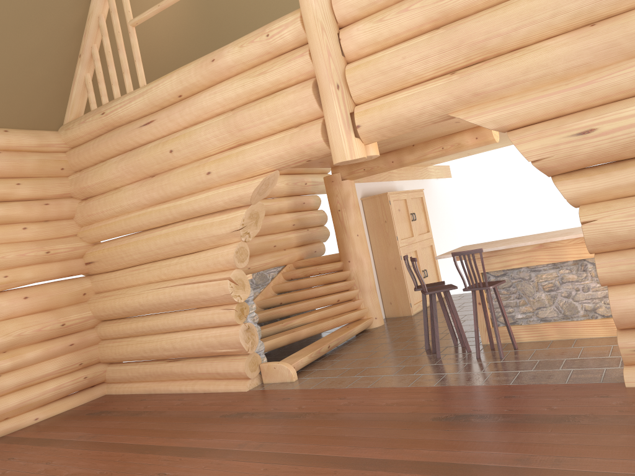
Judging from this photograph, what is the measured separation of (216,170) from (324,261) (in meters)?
3.84

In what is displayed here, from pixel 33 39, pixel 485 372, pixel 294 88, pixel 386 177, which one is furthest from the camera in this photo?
pixel 386 177

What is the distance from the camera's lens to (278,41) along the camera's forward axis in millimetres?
6557

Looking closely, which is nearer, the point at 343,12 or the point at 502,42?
the point at 502,42

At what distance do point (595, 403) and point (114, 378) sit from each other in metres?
7.15

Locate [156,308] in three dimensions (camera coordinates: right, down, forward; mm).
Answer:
(-2382, 1051, 8141)

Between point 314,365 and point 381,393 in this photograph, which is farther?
point 314,365

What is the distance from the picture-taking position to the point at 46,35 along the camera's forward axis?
812cm

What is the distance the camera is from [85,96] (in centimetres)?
897

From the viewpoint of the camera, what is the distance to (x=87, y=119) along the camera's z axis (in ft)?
28.2

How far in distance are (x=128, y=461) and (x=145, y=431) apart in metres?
0.95

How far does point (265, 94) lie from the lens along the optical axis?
22.6 ft

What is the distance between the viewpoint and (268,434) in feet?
17.9

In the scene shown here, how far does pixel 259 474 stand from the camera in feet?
14.9

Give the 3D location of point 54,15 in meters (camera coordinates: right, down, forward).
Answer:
(-3.85, -3.26, 8.05)

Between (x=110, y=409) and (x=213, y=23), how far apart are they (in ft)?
23.2

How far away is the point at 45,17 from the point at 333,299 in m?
6.31

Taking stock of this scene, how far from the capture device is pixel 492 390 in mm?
5420

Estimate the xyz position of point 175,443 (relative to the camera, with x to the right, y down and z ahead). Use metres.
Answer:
(-1.49, 2.16, 5.78)

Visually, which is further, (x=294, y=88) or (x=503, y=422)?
(x=294, y=88)

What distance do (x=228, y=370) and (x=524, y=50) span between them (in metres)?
5.31

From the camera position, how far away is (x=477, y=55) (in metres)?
5.36

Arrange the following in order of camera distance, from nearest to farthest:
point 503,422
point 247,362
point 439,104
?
1. point 503,422
2. point 439,104
3. point 247,362
